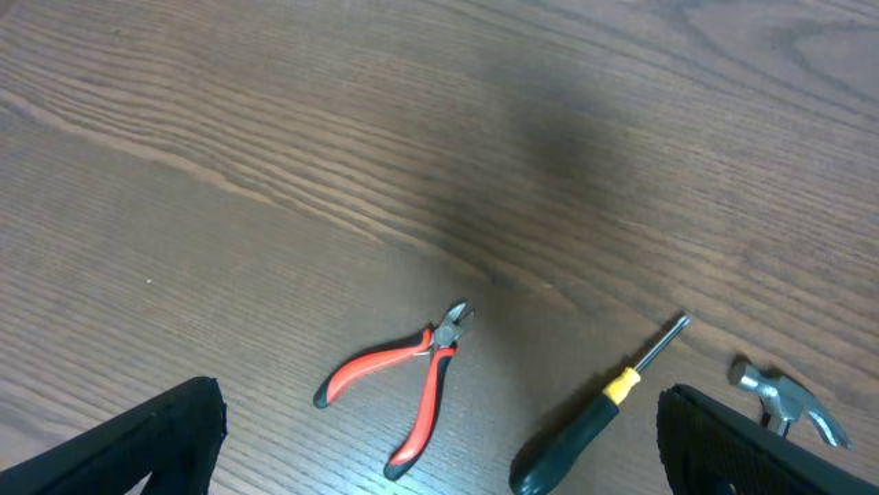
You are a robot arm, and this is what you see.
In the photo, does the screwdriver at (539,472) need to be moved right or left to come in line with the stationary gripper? left
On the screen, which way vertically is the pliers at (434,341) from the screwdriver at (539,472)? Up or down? up
